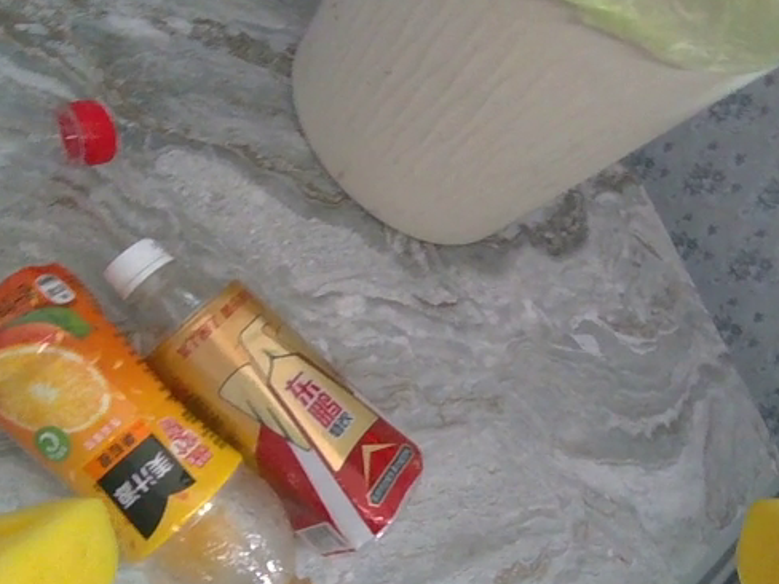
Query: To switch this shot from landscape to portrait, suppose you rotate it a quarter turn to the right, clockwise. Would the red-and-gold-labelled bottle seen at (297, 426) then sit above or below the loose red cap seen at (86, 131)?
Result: below
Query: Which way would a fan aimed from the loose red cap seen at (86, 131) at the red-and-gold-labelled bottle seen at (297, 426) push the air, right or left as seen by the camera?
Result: right
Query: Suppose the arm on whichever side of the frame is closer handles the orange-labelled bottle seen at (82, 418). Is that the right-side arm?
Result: no
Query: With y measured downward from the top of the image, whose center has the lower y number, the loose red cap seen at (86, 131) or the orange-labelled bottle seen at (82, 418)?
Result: the loose red cap
